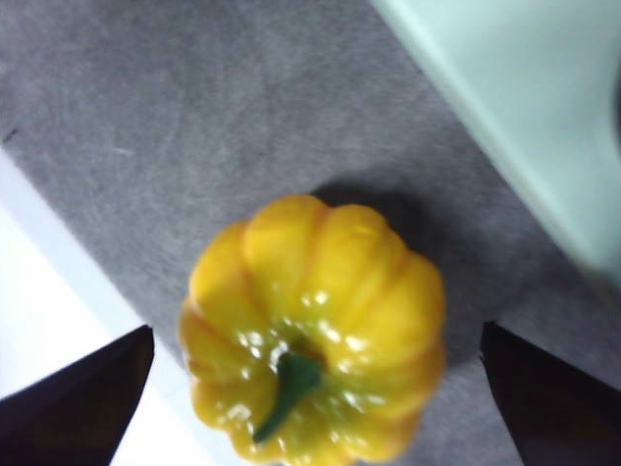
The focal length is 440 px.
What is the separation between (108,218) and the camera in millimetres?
180

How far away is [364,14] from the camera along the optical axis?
144mm

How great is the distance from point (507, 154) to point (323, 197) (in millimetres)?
73

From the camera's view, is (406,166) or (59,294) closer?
(406,166)

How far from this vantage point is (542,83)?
88 millimetres

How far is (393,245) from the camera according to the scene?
121 millimetres

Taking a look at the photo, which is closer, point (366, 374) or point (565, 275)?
point (366, 374)

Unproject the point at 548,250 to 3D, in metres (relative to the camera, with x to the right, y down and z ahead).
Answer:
(0.079, 0.006, 0.146)

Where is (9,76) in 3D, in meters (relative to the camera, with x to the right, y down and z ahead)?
(-0.120, -0.063, 0.177)

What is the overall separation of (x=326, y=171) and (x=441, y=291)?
5.9 cm

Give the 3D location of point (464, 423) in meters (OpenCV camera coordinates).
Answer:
(0.057, 0.070, 0.164)

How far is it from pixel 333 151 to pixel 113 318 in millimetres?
117

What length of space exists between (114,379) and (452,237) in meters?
0.111

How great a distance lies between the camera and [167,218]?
17.4 cm

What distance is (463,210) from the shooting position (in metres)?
0.149

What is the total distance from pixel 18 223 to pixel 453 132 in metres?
0.179

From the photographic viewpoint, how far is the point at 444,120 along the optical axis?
0.475 feet

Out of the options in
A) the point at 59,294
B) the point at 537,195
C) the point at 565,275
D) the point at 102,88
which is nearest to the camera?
the point at 537,195

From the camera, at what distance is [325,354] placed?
4.45 inches

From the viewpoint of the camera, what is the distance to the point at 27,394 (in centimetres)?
8.6

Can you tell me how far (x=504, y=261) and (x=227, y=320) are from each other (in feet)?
0.310

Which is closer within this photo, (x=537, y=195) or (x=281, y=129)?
(x=537, y=195)

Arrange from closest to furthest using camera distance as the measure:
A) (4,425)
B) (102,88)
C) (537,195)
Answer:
(4,425) → (537,195) → (102,88)
